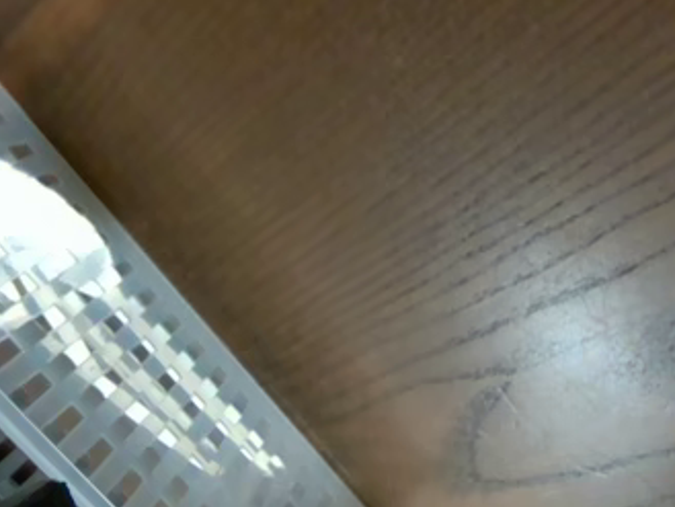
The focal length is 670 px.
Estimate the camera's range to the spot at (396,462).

267 mm.

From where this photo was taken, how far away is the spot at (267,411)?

270 mm.

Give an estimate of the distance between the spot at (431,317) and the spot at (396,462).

72 mm.

